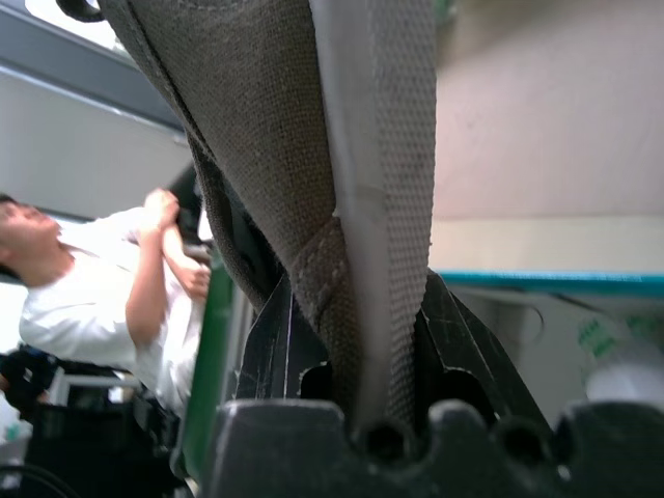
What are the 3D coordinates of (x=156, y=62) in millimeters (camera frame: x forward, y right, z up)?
(79, -33, 36)

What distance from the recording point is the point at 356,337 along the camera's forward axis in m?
0.06

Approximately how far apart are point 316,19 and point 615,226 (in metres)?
0.18

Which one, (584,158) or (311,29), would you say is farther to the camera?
(584,158)

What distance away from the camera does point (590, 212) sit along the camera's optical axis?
0.20m

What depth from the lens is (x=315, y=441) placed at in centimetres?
5.3

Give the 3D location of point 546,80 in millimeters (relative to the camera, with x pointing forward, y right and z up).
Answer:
(237, 127, 98)

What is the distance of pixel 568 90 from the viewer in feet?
0.73

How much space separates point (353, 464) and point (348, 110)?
49mm

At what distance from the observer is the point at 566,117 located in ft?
0.73

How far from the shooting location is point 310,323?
6.4cm

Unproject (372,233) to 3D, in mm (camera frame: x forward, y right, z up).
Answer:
(61, 7, 2)

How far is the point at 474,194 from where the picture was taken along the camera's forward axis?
263 mm

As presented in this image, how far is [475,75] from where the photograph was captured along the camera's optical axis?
0.926 ft

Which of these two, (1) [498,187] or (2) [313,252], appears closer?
(2) [313,252]

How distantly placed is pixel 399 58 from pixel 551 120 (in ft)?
0.68

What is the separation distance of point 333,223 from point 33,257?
115.6 centimetres

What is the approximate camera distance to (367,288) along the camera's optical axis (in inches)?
2.47

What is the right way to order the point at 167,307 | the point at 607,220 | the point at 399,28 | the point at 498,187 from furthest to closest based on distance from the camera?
the point at 167,307 > the point at 498,187 > the point at 607,220 > the point at 399,28

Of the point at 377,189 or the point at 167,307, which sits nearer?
the point at 377,189

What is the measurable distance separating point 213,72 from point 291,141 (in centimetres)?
2.1

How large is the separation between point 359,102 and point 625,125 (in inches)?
7.71

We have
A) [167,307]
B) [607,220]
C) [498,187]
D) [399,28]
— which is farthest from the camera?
[167,307]
